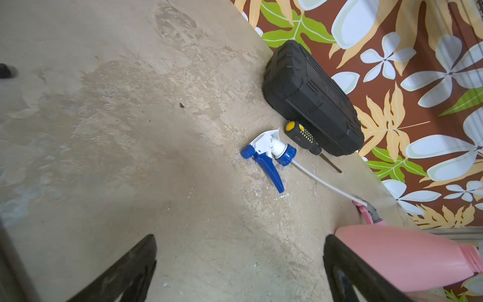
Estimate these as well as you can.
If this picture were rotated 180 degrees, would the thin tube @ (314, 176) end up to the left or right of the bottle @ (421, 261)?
Right.
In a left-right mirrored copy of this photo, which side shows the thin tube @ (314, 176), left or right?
Left.
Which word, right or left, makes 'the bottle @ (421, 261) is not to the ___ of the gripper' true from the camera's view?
Left.
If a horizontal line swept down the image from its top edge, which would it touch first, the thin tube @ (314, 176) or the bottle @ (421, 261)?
The thin tube.
